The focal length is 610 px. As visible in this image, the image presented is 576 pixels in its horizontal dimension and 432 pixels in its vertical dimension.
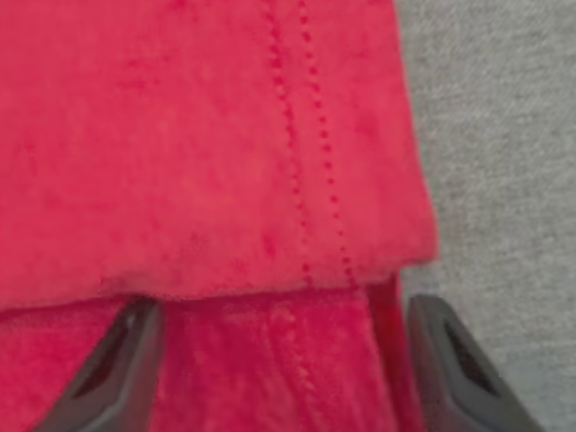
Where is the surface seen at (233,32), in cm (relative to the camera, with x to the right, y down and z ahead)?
(-0.8, -2.7, 9.2)

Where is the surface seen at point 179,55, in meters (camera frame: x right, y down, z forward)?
(-0.016, -0.024, 0.093)

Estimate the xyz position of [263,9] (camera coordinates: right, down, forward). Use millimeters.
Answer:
(-4, -30, 92)

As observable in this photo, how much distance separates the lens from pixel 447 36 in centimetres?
11.1

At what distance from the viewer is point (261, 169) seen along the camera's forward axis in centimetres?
9.0

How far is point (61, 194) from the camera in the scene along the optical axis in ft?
0.310

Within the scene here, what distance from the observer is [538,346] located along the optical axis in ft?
0.347

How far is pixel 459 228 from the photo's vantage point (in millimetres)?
108

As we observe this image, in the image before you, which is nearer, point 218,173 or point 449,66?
point 218,173

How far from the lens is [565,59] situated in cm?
10.9

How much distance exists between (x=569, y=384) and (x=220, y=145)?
0.071m

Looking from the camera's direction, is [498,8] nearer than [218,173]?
No

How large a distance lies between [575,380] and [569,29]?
60 mm

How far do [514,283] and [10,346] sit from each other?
0.296 feet

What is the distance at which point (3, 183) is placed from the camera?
96 mm

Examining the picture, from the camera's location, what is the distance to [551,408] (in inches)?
4.14

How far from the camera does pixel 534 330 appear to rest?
0.348ft

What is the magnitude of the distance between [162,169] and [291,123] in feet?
0.067

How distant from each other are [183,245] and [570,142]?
0.068m

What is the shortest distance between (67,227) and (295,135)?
38 mm
